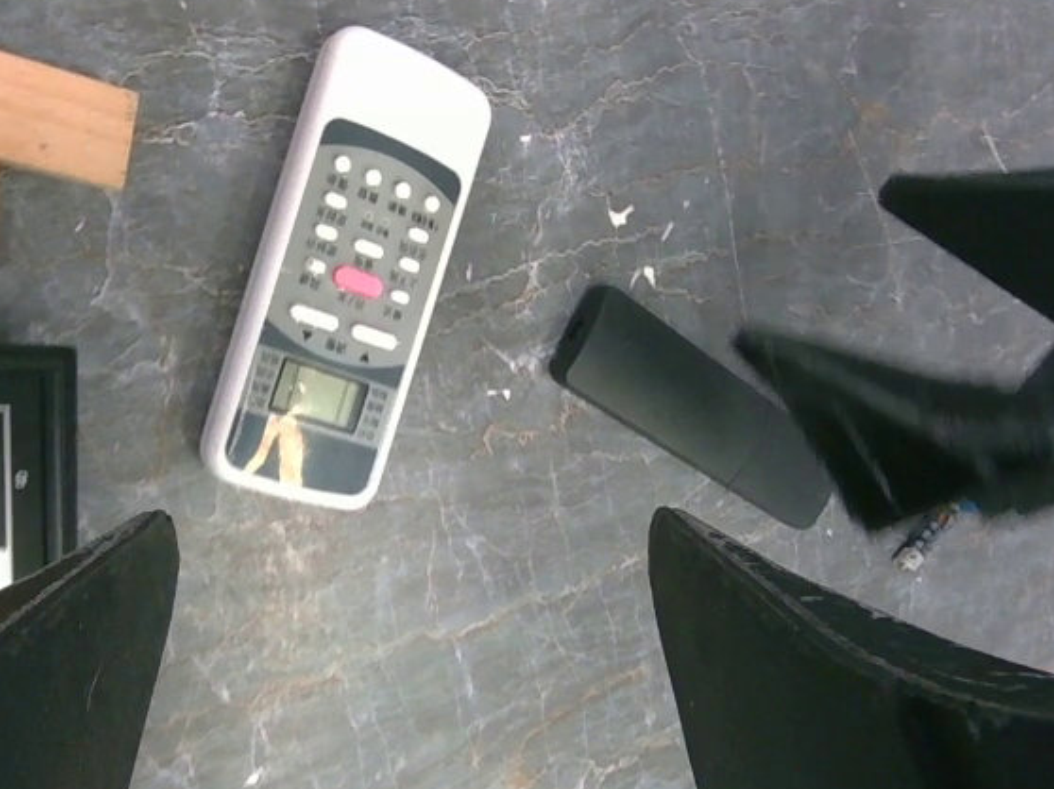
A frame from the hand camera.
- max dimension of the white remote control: 0.13 metres
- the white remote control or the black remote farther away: The black remote
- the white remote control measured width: 0.05 metres
